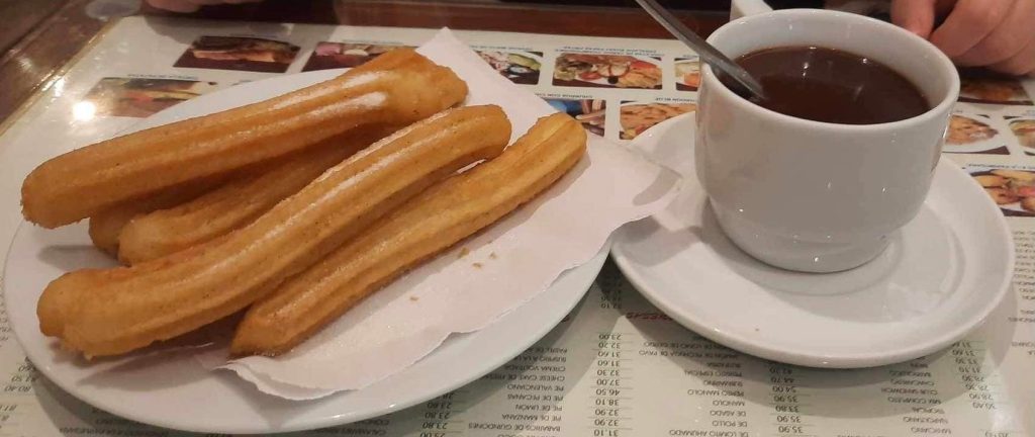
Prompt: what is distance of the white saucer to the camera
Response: 391 millimeters

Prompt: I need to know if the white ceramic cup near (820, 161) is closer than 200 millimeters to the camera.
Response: no

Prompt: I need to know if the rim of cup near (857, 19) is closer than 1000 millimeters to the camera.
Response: yes

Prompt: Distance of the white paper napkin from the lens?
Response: 405 millimeters

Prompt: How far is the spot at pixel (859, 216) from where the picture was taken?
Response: 381 millimeters

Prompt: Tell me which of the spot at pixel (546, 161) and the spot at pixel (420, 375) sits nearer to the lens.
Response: the spot at pixel (420, 375)

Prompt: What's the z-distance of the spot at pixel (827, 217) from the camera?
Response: 381 millimeters

